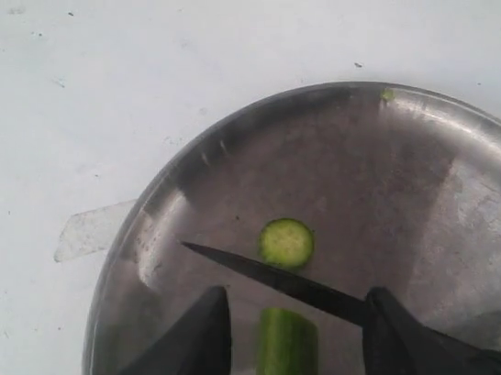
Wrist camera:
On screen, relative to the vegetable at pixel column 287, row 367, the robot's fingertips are higher.
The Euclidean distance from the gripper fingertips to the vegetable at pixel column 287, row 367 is 5.9 cm.
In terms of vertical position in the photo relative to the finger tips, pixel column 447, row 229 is further up.
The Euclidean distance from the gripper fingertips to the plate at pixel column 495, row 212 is 16.2 cm.
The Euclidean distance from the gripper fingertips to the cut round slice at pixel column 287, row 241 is 8.1 cm.
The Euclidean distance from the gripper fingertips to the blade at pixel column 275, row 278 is 8.7 cm.
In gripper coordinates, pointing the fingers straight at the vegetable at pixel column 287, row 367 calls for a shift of 0.4 cm to the left and 4.7 cm down.
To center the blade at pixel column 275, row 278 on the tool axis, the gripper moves 1.0 cm to the left and 3.4 cm down.
